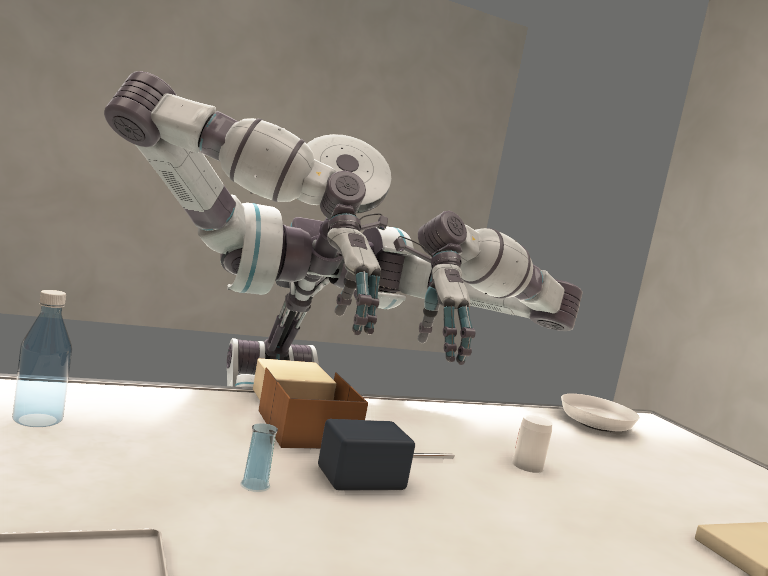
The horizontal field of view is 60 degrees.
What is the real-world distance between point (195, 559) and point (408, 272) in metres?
1.197

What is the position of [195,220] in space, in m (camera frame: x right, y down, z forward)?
(-0.453, -0.162, 1.603)

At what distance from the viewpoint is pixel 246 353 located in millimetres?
2065

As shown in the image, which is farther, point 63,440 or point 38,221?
point 38,221

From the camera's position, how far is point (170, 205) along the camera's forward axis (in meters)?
5.015

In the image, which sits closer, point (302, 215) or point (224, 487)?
point (224, 487)

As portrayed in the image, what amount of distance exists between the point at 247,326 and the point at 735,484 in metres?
4.476

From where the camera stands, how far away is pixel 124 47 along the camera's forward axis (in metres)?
4.694

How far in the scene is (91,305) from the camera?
4.935 metres

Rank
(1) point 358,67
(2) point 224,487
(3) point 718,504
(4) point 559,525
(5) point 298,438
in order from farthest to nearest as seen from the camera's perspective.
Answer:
1. (1) point 358,67
2. (3) point 718,504
3. (5) point 298,438
4. (4) point 559,525
5. (2) point 224,487

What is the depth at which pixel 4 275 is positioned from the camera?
467.6 cm

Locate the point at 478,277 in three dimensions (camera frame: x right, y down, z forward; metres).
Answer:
(0.212, -0.024, 1.494)

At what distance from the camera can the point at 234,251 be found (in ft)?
5.482

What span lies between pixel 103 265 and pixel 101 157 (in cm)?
78.2

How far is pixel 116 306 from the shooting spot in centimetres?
500.4

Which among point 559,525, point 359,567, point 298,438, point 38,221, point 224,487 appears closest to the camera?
point 359,567

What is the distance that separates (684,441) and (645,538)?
2.137 feet

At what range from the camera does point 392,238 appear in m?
1.822

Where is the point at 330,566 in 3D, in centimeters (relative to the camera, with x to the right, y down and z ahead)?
(-6.2, 32.2, 77.1)

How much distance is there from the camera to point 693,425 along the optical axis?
3866 mm

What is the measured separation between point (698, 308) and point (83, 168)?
418.3cm

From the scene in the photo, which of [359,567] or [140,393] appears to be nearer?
[359,567]

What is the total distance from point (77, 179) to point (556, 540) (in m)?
4.641
